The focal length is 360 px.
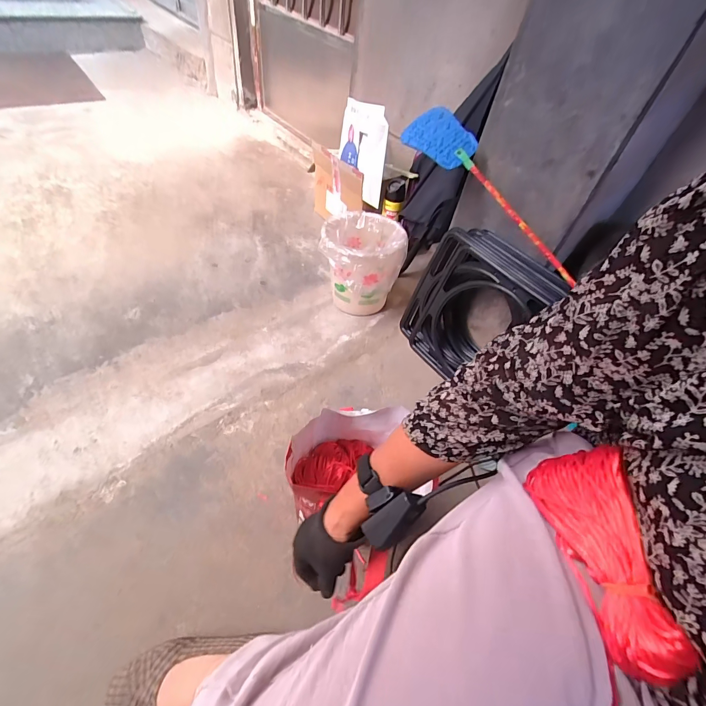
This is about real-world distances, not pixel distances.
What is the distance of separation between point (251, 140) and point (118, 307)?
44.87 inches

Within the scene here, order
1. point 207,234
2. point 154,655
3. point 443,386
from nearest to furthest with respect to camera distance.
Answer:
point 443,386 → point 154,655 → point 207,234

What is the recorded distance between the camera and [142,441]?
791mm

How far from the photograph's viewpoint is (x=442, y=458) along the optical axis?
0.372m

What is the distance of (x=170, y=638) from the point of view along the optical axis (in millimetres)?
575

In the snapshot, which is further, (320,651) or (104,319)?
(104,319)

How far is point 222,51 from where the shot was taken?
193.1 centimetres

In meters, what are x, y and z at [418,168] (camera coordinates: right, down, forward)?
(0.184, -0.520, 1.026)

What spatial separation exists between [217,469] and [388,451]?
484 millimetres

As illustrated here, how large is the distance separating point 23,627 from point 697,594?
2.780 ft

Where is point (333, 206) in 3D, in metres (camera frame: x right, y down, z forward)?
(-0.069, -0.532, 1.328)

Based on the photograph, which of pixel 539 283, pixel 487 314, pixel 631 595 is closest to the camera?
pixel 631 595

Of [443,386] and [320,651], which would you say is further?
[443,386]

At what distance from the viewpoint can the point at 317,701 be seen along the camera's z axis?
0.185 metres

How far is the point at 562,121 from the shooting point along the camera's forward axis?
58.8 centimetres

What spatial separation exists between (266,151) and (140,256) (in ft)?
2.806

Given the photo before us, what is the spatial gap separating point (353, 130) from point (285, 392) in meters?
0.799

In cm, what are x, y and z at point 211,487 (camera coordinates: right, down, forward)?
(-28.3, 26.8, 72.8)

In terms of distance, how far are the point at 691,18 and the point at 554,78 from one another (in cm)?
15.4

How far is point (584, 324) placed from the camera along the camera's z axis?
0.774 feet

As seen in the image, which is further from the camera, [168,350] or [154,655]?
[168,350]

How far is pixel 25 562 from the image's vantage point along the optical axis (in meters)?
0.627

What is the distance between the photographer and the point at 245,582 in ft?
2.082
